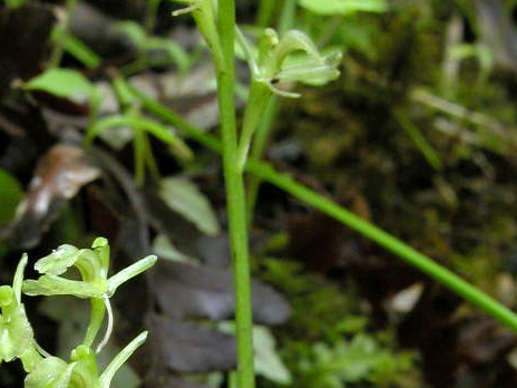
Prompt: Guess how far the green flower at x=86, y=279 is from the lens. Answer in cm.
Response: 18.1 cm.

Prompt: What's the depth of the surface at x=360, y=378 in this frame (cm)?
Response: 32.7 cm.

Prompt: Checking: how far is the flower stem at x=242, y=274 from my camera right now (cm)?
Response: 22.3 cm.

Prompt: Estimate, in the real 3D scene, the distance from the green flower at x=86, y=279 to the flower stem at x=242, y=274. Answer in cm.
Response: 4.7 cm.

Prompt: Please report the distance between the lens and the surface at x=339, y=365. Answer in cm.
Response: 32.4 cm.

